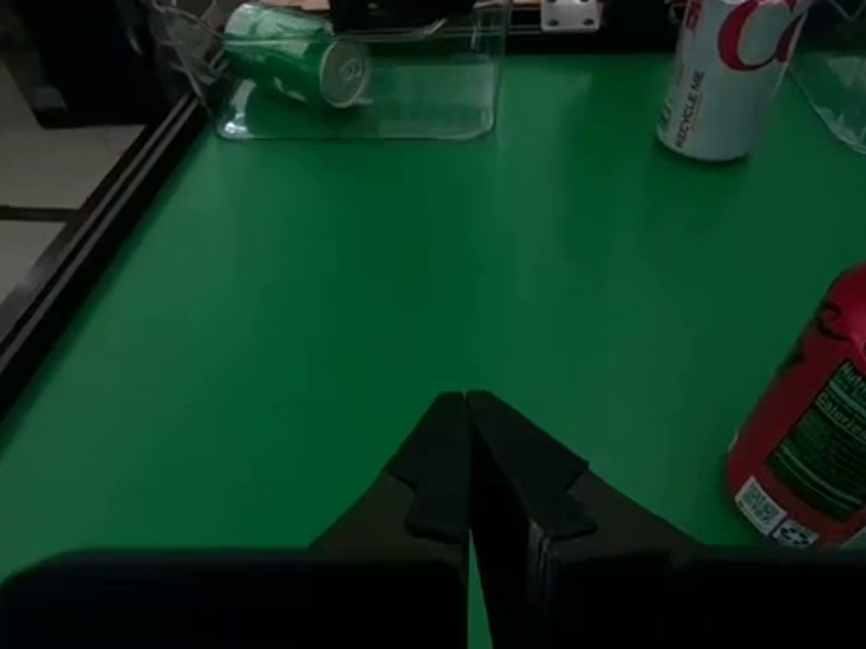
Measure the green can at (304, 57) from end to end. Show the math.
Actual size ~ 12.0 cm
Edges: (225, 31), (369, 79)
Size in pixels = sqrt((369 - 225)**2 + (79 - 31)**2) = 152 px
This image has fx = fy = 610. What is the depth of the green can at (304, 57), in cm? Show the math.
Distance = focal length * actual size / size in pixels = 610 * 12.0 / 152 = 48.2 cm
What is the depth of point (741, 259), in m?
0.355
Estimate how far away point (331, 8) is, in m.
0.425
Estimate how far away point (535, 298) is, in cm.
34.8
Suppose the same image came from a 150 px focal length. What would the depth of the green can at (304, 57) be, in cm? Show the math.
Distance = focal length * actual size / size in pixels = 150 * 12.0 / 152 = 11.8 cm
